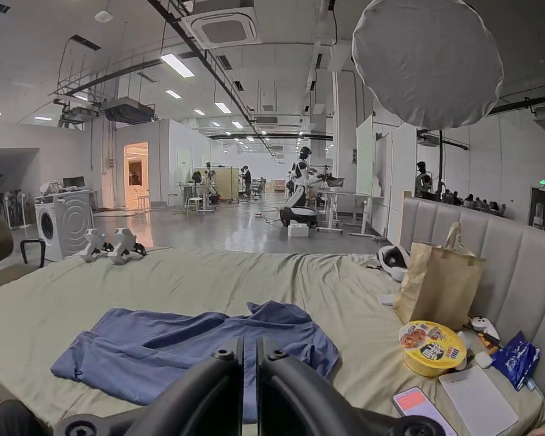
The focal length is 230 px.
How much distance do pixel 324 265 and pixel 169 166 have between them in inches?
272.20

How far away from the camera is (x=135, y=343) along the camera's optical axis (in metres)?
0.44

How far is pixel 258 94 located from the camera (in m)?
7.27

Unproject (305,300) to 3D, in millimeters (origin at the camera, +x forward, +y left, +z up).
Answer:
(738, -113, -273)

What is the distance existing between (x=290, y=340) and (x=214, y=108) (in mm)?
8057

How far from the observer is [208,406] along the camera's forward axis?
0.179 ft

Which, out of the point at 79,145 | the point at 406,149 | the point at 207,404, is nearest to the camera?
the point at 207,404

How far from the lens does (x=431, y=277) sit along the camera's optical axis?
52.6cm

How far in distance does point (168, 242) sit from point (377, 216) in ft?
11.90

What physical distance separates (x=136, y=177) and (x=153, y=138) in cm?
141.7

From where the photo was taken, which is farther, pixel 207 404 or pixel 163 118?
pixel 163 118

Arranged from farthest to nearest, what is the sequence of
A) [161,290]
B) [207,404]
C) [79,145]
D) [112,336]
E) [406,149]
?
[79,145], [406,149], [161,290], [112,336], [207,404]

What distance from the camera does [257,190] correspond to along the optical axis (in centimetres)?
718.9

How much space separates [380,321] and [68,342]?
889mm

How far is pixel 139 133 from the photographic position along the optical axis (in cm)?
665.3

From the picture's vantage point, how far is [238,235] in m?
3.79

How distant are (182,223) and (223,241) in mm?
1837

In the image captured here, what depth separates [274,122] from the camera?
290.35 inches

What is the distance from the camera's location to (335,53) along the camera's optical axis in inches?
152.08

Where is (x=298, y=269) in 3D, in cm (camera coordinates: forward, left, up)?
(101.6, -11.9, -22.8)

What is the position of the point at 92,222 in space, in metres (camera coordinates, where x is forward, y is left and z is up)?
(2.399, 2.308, 0.007)

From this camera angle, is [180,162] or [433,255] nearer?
[433,255]

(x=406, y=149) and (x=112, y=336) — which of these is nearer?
(x=112, y=336)
